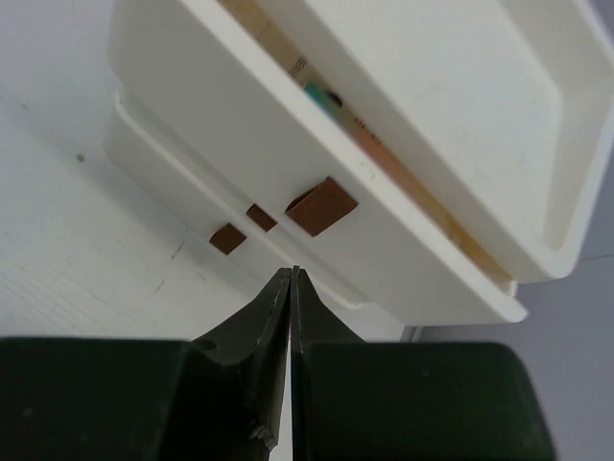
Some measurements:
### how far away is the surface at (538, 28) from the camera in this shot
26.0 cm

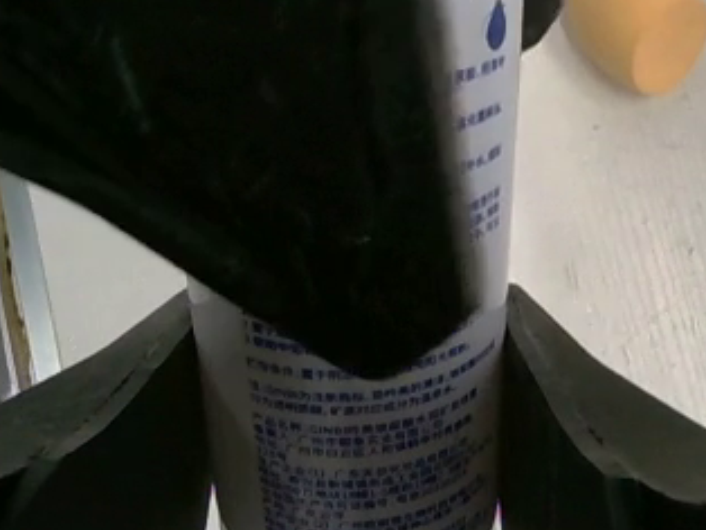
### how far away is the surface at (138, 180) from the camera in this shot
6.6 cm

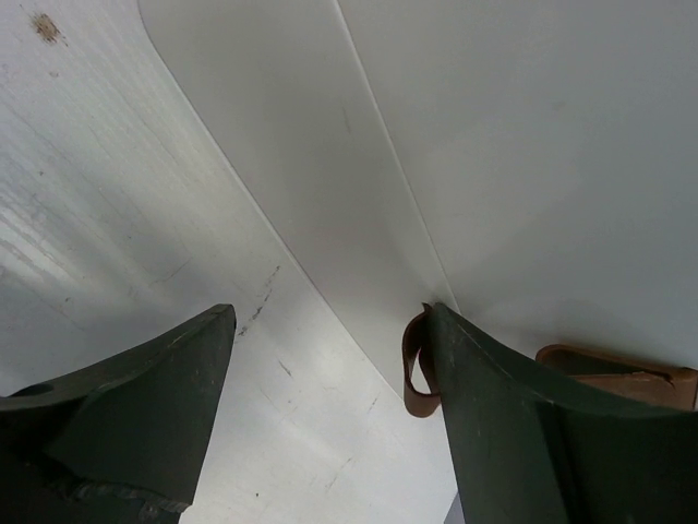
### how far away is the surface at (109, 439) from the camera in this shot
7.4 cm

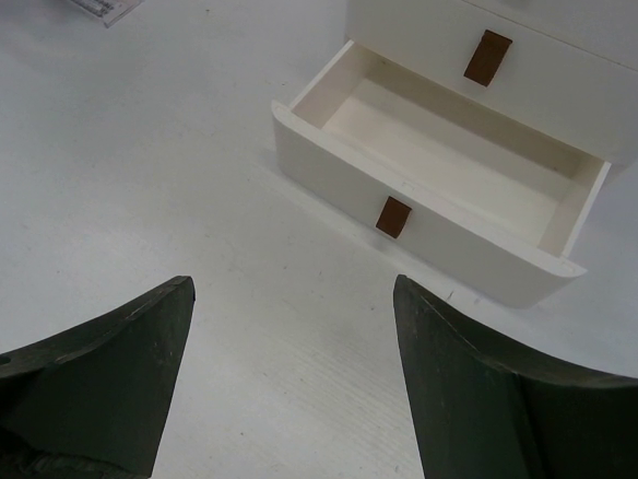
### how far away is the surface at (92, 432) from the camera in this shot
8.1 cm

